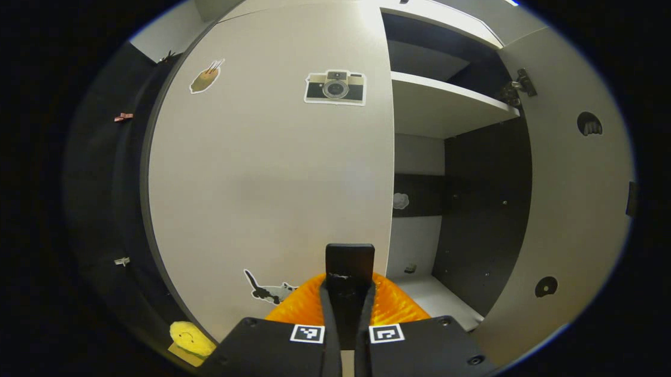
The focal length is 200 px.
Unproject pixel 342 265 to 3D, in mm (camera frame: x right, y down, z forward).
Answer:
(4, 55, 112)

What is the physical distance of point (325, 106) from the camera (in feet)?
0.462

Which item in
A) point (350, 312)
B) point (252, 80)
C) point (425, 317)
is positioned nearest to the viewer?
point (425, 317)

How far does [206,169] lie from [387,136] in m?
0.156

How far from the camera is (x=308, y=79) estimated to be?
139mm

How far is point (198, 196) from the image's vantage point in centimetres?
13.7

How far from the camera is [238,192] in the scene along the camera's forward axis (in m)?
0.140

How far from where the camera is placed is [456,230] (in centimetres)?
38.1

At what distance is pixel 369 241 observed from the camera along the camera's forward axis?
147 millimetres

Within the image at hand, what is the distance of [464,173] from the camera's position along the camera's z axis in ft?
1.160

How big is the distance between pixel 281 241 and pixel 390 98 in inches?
6.44

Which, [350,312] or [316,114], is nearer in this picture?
[350,312]

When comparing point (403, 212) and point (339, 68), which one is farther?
point (403, 212)

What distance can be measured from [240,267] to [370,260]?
0.379 ft

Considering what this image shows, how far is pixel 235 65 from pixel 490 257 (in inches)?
19.67

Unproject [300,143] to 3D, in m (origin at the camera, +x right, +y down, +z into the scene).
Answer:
(-0.027, -0.039, 0.141)

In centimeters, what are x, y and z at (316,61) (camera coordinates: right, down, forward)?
(-1.9, -13.1, 13.8)

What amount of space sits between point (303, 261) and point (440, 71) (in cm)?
51.1

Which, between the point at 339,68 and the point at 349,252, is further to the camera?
the point at 339,68

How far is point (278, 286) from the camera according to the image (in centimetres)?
14.6

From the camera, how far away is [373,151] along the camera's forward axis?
0.145 meters

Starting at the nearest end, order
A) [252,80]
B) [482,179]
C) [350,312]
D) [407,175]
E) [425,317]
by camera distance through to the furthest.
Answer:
[425,317] < [350,312] < [252,80] < [482,179] < [407,175]

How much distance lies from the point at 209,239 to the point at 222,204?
0.041 m
